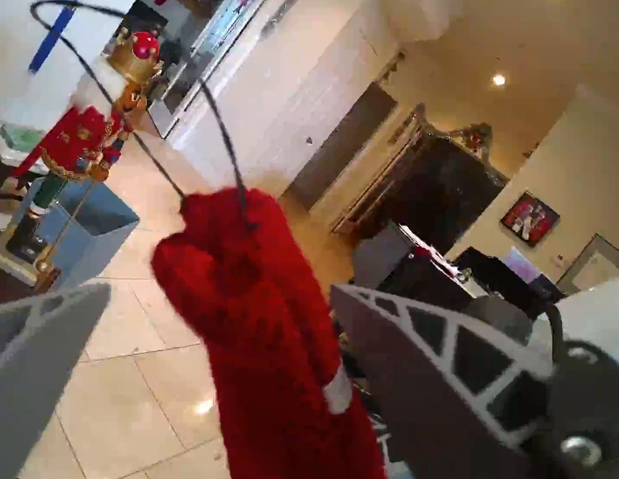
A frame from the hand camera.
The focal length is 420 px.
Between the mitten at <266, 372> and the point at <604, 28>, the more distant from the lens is the point at <604, 28>.
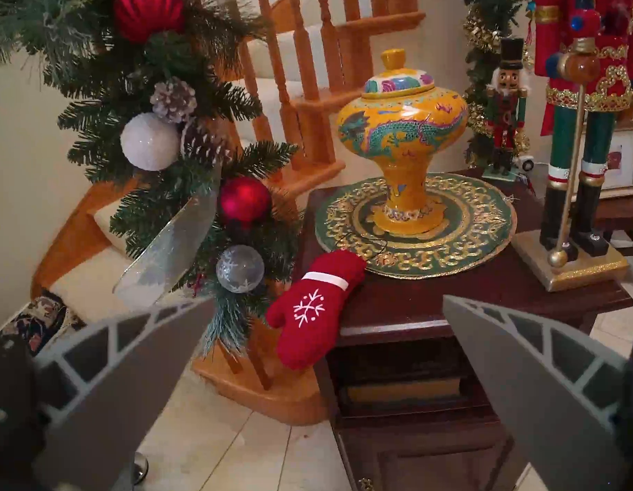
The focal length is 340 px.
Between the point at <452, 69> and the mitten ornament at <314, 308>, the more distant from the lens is the point at <452, 69>.
